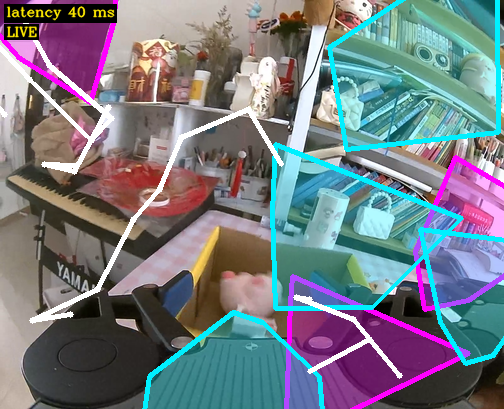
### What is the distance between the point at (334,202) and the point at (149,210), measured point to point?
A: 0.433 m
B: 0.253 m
A: 0.433 m

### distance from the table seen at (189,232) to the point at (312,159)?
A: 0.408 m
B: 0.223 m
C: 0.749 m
A: 0.408 m

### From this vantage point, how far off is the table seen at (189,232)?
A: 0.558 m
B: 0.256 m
A: 0.558 m

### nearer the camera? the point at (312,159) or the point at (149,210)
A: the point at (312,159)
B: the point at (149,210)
B: the point at (149,210)

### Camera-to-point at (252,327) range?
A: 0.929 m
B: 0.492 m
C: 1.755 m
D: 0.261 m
D: 0.261 m

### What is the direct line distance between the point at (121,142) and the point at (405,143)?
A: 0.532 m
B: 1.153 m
B: 1.153 m

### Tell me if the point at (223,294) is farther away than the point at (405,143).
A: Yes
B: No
B: No

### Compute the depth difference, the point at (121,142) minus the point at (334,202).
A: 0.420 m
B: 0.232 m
A: 0.420 m

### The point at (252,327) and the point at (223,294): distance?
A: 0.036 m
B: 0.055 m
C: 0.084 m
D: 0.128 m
C: 0.084 m

